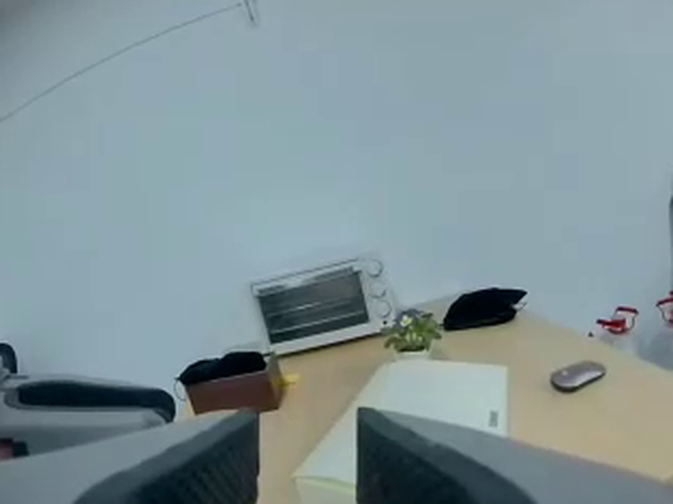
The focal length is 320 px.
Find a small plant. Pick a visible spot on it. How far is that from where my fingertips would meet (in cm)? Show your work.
Where the fingertips would meet: pixel (283, 406), depth ≈ 10.7 cm
Small plant: pixel (416, 329), depth ≈ 63.6 cm
Forward = object depth − fingertip depth = 63.6 − 10.7 = 52.9 cm
Right of the fingertips ≈ 24.0 cm
Down from the fingertips ≈ 10.2 cm
Distance = √(forward² + right² + down²) = √(52.9² + 24.0² + 10.2²) = 59.0 cm
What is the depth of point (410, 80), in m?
1.140
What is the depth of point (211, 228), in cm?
121.3
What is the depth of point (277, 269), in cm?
121.0
